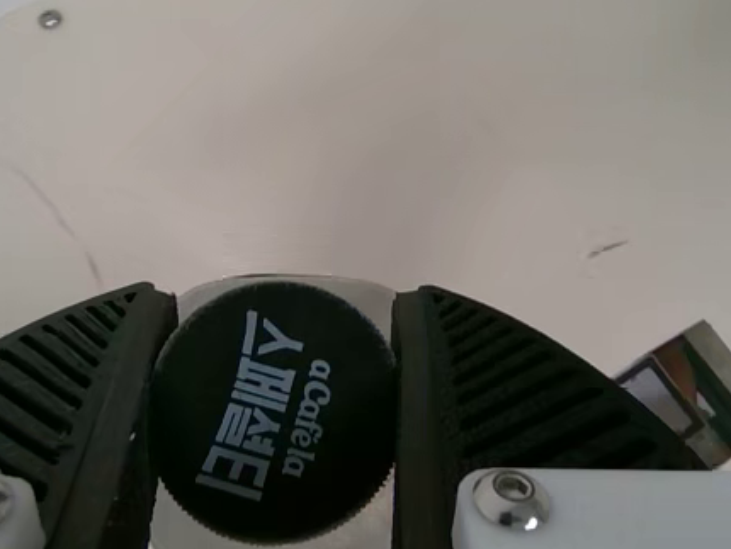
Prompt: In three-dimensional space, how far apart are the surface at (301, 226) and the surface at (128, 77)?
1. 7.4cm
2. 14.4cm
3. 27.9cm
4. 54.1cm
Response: 2

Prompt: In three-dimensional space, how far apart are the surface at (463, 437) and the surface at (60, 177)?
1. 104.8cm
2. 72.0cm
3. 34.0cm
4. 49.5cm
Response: 3

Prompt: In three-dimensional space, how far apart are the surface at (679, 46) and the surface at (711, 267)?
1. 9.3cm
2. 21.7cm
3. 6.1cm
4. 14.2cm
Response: 4

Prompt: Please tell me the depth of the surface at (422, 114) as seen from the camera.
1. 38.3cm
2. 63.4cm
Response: 1

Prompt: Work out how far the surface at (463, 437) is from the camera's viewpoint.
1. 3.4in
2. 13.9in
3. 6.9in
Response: 1

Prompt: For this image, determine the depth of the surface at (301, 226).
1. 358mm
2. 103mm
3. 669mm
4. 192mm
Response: 1

